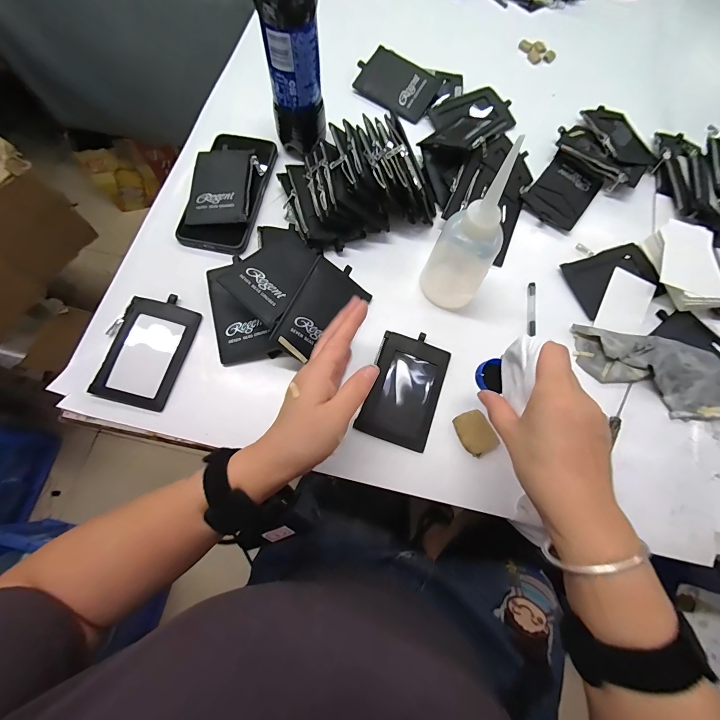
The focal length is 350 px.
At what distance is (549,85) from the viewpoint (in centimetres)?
52.7

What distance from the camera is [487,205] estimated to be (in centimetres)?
28.7

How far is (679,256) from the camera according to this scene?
0.40 meters

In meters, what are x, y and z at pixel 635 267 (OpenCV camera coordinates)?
(0.340, -0.114, 0.429)

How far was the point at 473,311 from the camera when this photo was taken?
1.309 ft

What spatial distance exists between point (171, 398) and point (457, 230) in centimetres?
32.3

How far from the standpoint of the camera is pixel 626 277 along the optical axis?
0.41 meters

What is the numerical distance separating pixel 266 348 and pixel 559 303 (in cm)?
33.3

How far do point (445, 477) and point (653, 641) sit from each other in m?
0.17

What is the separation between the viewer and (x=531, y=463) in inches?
9.03

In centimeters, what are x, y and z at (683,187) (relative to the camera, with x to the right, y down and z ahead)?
(41.5, -22.2, 44.7)

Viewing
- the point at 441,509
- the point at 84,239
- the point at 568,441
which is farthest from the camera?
the point at 441,509

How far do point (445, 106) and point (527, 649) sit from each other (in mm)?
705

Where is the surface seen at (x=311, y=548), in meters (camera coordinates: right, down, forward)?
(-0.061, 0.241, 0.446)

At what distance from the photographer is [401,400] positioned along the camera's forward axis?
354 mm

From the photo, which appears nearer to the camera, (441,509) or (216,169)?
(216,169)

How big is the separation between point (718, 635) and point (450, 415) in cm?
66.1

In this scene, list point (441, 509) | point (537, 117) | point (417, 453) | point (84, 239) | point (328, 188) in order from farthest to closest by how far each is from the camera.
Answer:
point (441, 509), point (84, 239), point (537, 117), point (328, 188), point (417, 453)

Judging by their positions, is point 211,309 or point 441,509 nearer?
point 211,309

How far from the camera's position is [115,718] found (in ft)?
0.54

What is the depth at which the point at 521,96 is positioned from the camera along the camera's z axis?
0.51 m

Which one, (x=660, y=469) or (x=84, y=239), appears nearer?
(x=660, y=469)

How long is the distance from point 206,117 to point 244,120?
67mm
